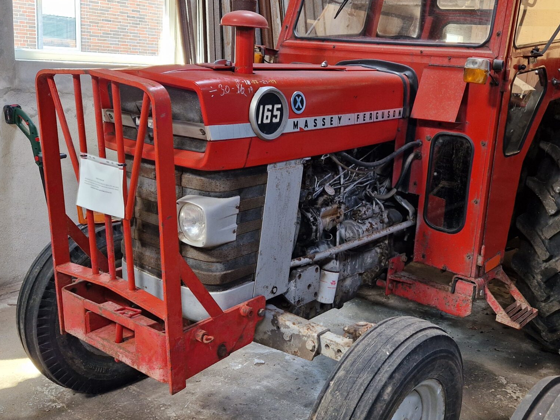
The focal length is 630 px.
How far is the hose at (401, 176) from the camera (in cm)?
271.5
